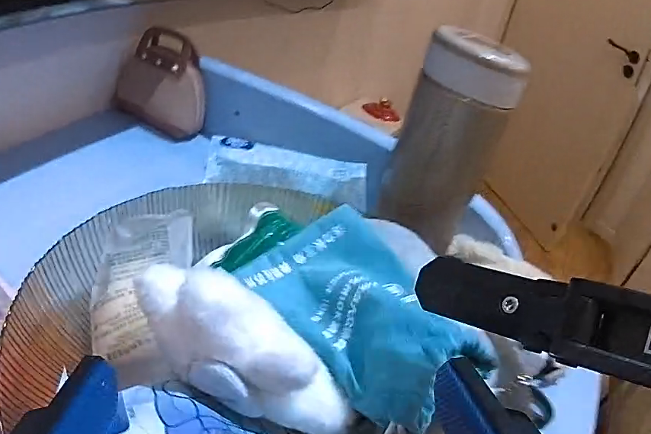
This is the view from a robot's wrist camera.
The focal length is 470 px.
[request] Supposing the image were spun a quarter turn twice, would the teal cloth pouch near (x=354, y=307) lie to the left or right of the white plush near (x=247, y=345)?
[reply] left
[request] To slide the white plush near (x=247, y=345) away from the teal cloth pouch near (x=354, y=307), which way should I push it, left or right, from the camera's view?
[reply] left
